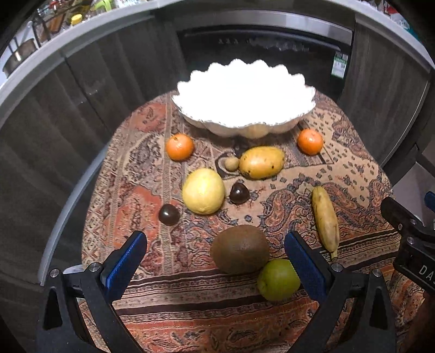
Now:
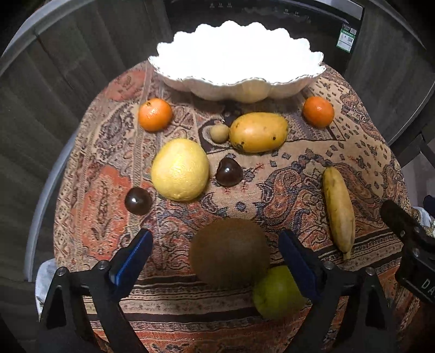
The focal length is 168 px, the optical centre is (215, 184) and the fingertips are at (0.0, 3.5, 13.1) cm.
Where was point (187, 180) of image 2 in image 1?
[209, 198]
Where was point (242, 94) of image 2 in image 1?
[248, 133]
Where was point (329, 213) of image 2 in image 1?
[316, 222]
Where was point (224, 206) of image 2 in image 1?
[235, 218]
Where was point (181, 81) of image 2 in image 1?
[202, 122]
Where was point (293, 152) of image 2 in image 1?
[289, 177]
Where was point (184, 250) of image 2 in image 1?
[205, 251]
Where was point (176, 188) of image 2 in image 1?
[202, 204]
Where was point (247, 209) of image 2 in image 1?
[253, 220]
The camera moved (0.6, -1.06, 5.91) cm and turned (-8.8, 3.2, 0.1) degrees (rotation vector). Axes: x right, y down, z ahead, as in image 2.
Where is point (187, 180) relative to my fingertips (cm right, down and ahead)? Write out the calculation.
Match in image 1: (209, 198)
Lens distortion: small
Without the rotation = (209, 198) rotated by (8.8, -3.2, -0.1) degrees = (200, 172)
Parallax in x = 200 - 187 = 13 px
Pixels from centre = 200 - 215 = -15 px
Depth = (focal length * move right - pixels from centre * move ahead) / parallax = (168 * 0.6 - (-15) * 5.91) / 13 = (100.8 - (-88.65)) / 13 = 189.45 / 13 = 14.6 cm
Right of the camera = (x - centre x) * depth / focal length = (187 - 215) * 14.6 / 168 = -2.4 cm
Down from the camera = (y - centre y) * depth / focal length = (180 - 184) * 14.6 / 168 = -0.3 cm
From the fingertips = (right, down, depth) - fingertips = (-2.4, -0.3, 14.6) - (0.0, 3.5, 13.1) = (-2.4, -3.8, 1.5) cm
Between the fingers? no
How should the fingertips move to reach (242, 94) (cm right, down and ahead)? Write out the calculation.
Match in image 1: (248, 133)
Lens distortion: too large to triangulate
Estimated depth ≈ 16.8 cm
Right of the camera ≈ 3.0 cm
Down from the camera ≈ -10.2 cm
From the fingertips = (right, down, depth) - fingertips = (3.0, -10.2, 16.8) - (0.0, 3.5, 13.1) = (3.0, -13.7, 3.7) cm
Between the fingers? no
